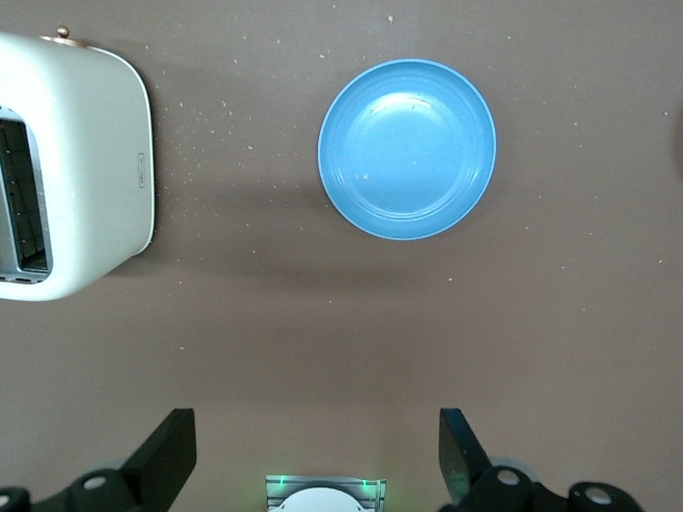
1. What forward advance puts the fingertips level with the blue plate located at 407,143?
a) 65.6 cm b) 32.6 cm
b
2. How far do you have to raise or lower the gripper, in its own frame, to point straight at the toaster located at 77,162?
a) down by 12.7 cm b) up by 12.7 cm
b
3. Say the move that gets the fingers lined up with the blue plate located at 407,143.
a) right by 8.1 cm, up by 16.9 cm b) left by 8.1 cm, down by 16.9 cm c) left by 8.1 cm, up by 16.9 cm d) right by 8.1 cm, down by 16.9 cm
a
